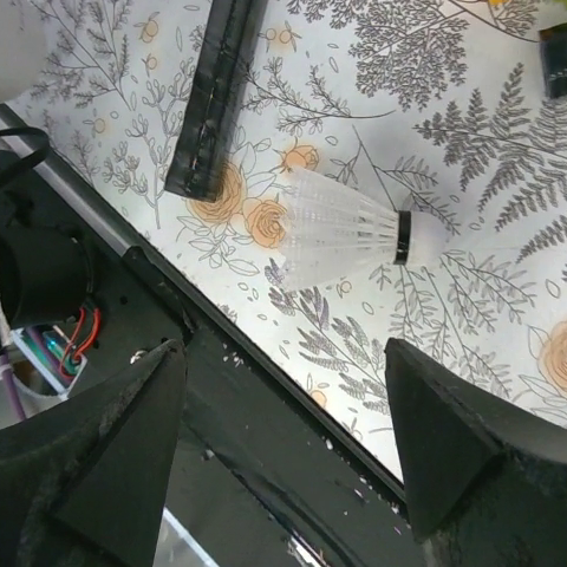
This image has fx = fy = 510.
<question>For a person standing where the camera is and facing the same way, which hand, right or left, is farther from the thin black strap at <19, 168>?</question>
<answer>right</answer>
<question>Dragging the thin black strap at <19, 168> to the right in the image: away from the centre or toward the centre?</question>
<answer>toward the centre</answer>
